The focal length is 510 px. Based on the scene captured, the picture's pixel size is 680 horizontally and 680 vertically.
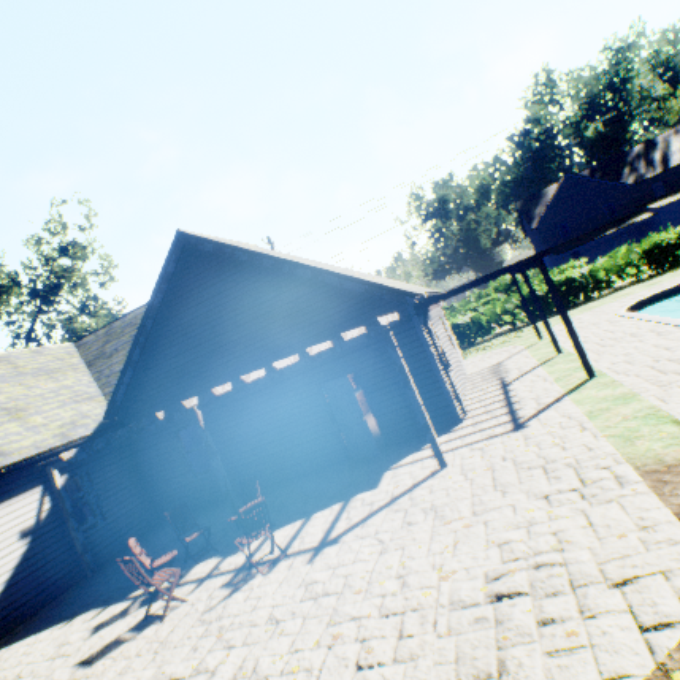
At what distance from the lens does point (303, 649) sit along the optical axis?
5704mm

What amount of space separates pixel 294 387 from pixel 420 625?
9259 mm

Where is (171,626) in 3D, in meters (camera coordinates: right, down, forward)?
(-2.62, 4.43, 7.59)

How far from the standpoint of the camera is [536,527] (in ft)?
21.4

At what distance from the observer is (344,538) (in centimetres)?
853

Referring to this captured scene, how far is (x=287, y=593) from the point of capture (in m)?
7.25

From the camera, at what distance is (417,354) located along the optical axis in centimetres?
1333

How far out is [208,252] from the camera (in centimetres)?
1449

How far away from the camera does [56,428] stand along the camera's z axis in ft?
45.5

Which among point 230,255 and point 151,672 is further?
point 230,255

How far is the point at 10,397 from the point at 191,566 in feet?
30.3

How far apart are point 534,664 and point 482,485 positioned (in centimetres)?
429

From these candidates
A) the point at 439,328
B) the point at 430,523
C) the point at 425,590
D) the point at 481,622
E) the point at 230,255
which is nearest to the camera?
the point at 481,622

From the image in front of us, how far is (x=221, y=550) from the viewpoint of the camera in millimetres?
10423

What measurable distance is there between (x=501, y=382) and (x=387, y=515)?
8713 millimetres

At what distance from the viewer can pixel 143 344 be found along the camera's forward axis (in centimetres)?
1483

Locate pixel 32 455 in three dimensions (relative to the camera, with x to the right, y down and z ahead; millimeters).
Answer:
(-7900, 2974, 12213)

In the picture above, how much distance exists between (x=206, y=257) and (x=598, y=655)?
507 inches

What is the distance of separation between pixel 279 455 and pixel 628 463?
30.5 feet

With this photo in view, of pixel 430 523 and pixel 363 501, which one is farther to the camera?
pixel 363 501

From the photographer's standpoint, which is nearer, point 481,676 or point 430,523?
point 481,676

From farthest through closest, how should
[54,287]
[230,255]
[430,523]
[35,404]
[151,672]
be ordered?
[54,287] → [35,404] → [230,255] → [430,523] → [151,672]

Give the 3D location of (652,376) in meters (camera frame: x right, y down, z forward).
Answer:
(6.15, 0.73, 10.87)
